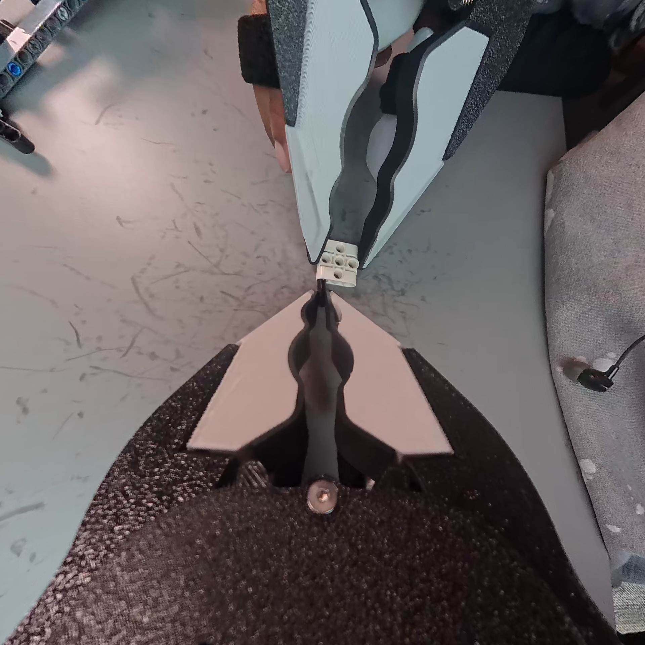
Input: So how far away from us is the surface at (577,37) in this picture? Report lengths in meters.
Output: 0.216
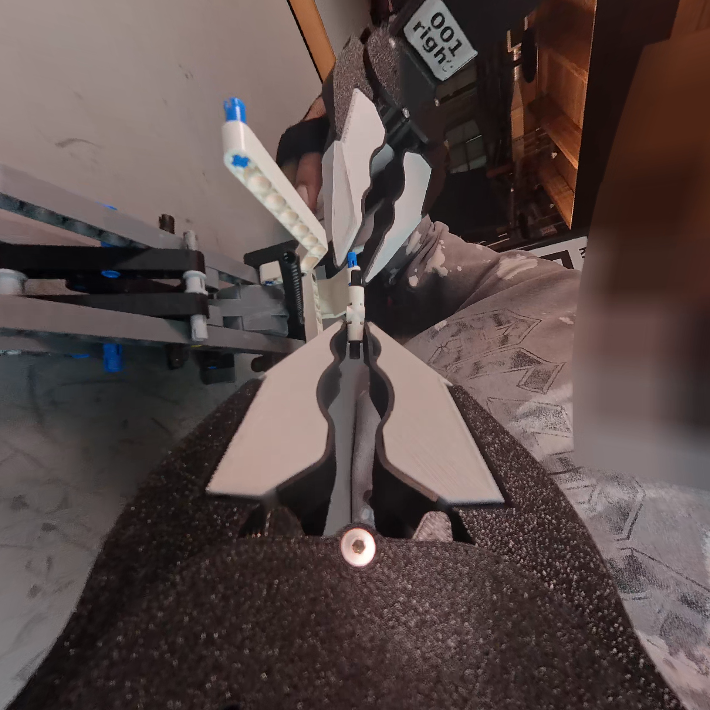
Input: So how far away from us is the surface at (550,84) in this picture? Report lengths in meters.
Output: 4.591
